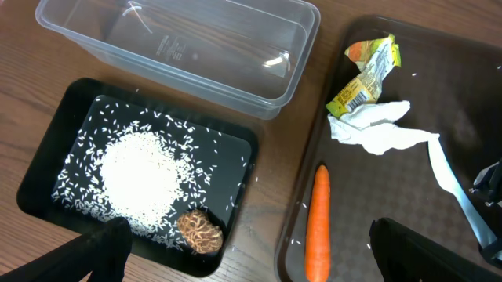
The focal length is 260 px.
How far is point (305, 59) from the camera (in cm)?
27.7
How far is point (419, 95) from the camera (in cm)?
36.4
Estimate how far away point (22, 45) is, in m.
0.403
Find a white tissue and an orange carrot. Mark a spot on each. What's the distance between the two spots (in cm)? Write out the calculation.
White tissue: pixel (365, 128), depth ~ 32.7 cm
Orange carrot: pixel (318, 251), depth ~ 30.2 cm
Offset in the image plane ~ 16.3 cm
Depth offset = 32.7 - 30.2 = 2.5 cm
Total distance = sqrt(offset in the image plane**2 + depth offset**2) = sqrt(16.3**2 + 2.5**2) = 16.5 cm
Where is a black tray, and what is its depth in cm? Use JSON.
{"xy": [88, 90], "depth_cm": 36.7}
